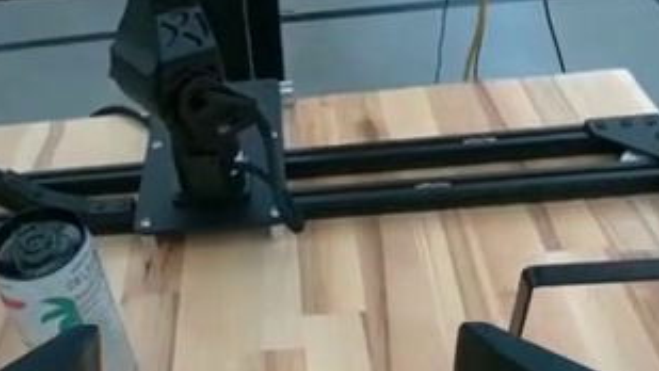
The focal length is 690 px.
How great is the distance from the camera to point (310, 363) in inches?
18.58

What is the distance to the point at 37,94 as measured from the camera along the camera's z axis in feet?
7.946

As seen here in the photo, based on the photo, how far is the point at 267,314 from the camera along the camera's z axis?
50.6 centimetres

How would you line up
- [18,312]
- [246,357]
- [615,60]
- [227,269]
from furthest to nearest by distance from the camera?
1. [615,60]
2. [227,269]
3. [246,357]
4. [18,312]

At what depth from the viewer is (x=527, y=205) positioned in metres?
0.593

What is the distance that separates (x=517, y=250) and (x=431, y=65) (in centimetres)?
197.8

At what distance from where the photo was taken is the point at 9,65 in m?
2.606

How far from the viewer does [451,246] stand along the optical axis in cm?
55.8

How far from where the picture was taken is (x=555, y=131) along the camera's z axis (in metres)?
0.643

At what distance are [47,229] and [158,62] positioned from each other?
162 mm

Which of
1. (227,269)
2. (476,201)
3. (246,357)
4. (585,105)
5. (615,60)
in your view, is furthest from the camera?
(615,60)

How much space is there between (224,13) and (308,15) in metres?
1.900

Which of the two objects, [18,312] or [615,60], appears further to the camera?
[615,60]

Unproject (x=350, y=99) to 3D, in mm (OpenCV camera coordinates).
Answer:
(19, -88, 725)

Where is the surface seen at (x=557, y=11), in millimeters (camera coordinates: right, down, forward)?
(824, -635, 2739)

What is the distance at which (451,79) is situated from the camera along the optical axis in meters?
2.372

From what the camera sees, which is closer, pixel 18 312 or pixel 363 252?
pixel 18 312

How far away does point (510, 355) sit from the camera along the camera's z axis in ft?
0.311

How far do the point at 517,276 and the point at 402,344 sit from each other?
4.29 inches

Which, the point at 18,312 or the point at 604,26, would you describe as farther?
the point at 604,26

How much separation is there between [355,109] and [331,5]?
2.260 meters

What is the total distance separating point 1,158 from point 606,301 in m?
0.564

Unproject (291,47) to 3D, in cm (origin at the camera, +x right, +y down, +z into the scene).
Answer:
(-15.2, -50.9, 260.9)
